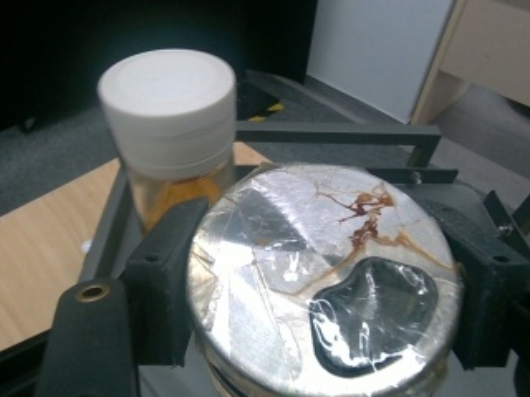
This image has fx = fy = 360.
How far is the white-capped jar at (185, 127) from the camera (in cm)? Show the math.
True span ≈ 5.4 cm
Edge pixels: (118, 150), (236, 111)
Span in pixels = sqrt((236 - 118)^2 + (150 - 111)^2) = 124 px
Depth = focal length * true span / span in pixels = 360 * 5.4 / 124 = 15.7 cm
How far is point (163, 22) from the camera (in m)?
1.586
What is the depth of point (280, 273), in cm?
6.1
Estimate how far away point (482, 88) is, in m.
1.921
